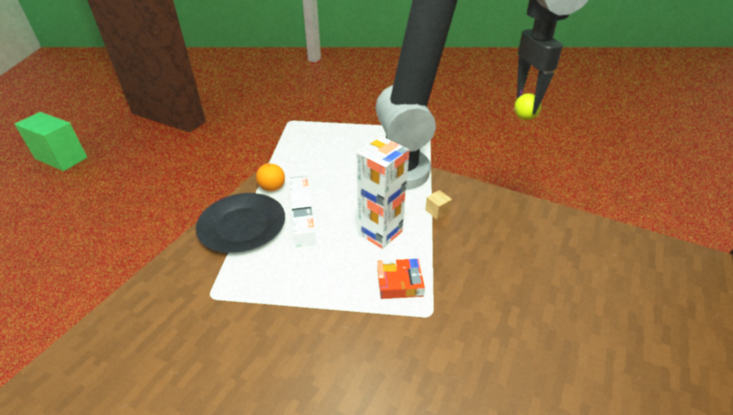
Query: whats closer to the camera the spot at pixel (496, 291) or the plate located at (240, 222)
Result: the spot at pixel (496, 291)
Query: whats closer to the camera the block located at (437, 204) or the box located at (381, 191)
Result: the box
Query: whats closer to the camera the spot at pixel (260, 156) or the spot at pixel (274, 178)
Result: the spot at pixel (274, 178)
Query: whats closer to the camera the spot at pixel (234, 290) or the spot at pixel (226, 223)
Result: the spot at pixel (234, 290)
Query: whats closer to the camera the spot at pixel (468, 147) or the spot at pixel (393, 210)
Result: the spot at pixel (393, 210)
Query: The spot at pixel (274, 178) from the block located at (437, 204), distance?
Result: 37.3 cm
